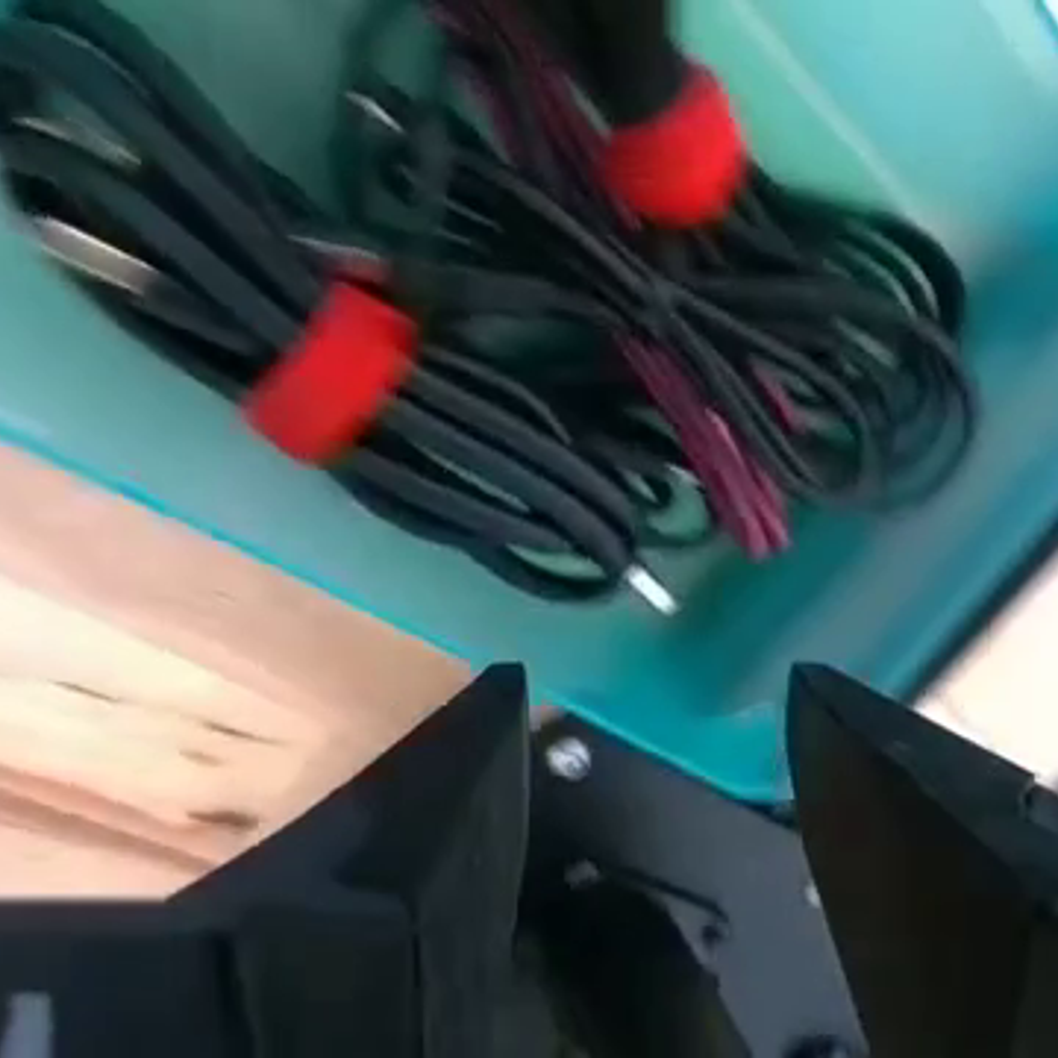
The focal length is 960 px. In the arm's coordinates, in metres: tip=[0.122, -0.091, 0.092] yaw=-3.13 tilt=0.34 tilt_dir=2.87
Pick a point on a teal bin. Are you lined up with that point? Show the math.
Teal bin: at (924, 107)
Where the gripper would land: (538, 507)
Error right in the picture ≈ 0.104 m
Error up in the picture ≈ 0.058 m
Picture right, in the arm's axes = (cos(yaw), sin(yaw)) = (cos(-3.13), sin(-3.13)) = (-1.000, -0.012)
Picture up, in the arm's axes = (-sin(yaw), cos(yaw)) = (0.012, -1.000)
Move = error right · picture right + error up · picture up = 0.104 · (-1.000, -0.012) + 0.058 · (0.012, -1.000) = (-0.103, -0.059) m
Goal = tip + move = (0.122, -0.091) + (-0.103, -0.059) = (0.019, -0.150) m
Distance to move = √((-0.103)² + (-0.059)²) = 0.119 m
Lined up (within 0.02 m)? 0.119 ≥ 0.02, so no
